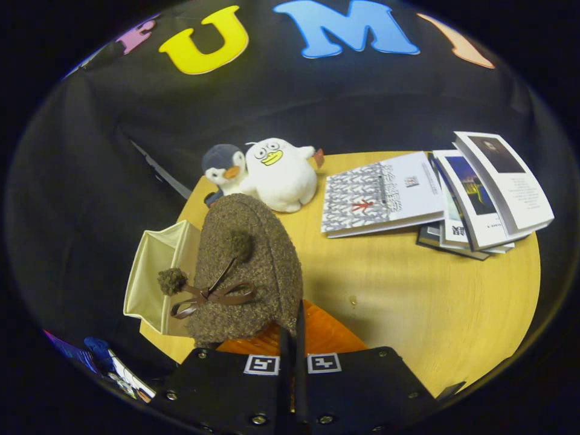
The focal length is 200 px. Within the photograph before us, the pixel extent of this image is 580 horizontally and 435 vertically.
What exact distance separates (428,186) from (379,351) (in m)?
0.346

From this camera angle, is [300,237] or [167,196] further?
[167,196]

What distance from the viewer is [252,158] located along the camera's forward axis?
43.3 cm

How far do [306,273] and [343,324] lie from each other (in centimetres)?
14.3

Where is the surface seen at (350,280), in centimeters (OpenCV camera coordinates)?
(11.5, 13.8, 35.0)

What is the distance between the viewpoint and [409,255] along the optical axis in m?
0.327

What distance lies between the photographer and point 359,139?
23.65 inches

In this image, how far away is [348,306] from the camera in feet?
1.058

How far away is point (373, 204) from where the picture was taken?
1.175 feet

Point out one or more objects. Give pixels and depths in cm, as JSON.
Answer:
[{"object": "open cream storage box", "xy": [151, 273], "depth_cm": 41.0}]

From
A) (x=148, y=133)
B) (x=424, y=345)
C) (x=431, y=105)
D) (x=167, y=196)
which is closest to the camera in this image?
(x=424, y=345)

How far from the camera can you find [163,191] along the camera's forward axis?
95.2cm

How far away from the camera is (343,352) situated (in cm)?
7.0

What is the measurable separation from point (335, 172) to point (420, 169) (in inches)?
9.86

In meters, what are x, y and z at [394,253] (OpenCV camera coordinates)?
(0.204, 0.079, 0.342)

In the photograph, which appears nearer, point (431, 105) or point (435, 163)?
point (435, 163)

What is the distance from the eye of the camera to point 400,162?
1.208ft

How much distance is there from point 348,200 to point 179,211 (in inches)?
40.10
